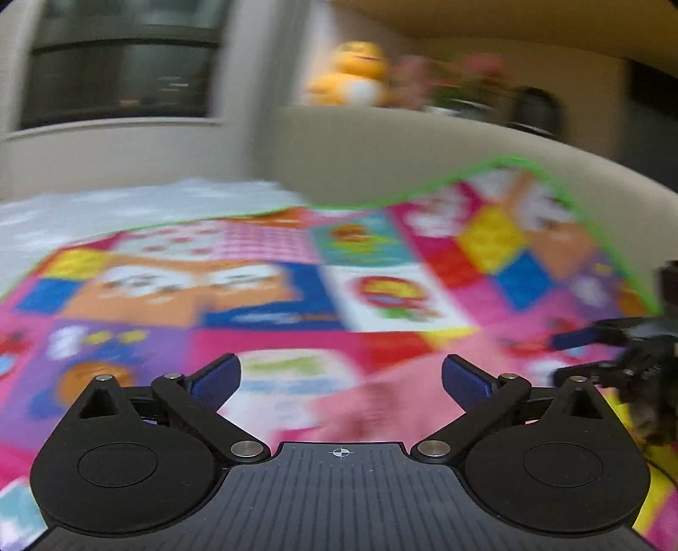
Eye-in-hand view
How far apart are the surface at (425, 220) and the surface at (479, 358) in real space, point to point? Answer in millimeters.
351 mm
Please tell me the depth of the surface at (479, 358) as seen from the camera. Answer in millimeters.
375 mm
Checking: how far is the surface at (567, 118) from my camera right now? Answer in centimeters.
75.6 cm
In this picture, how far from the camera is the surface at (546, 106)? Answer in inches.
29.9 in
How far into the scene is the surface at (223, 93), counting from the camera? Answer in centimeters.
161.5 cm
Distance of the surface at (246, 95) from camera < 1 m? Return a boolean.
false
